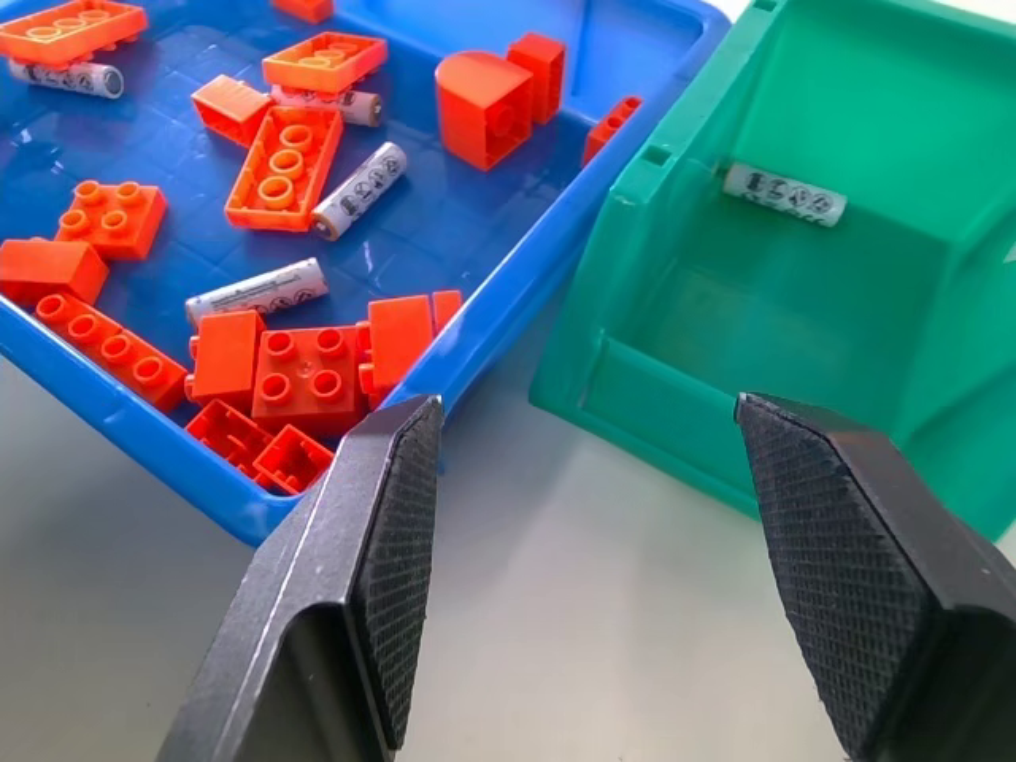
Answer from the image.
To slide the orange brick near x=118, y=218 toward the centre of the photo, which side of it should I push, right or left? Left.
Sorting the silver-grey battery near x=354, y=197 and the orange brick near x=118, y=218 by pixel x in descending order, which comes first, the silver-grey battery near x=354, y=197 or the orange brick near x=118, y=218? The silver-grey battery.
Would you be wrong to say the silver-grey battery near x=354, y=197 is in neither the centre nor the right of the picture? No.
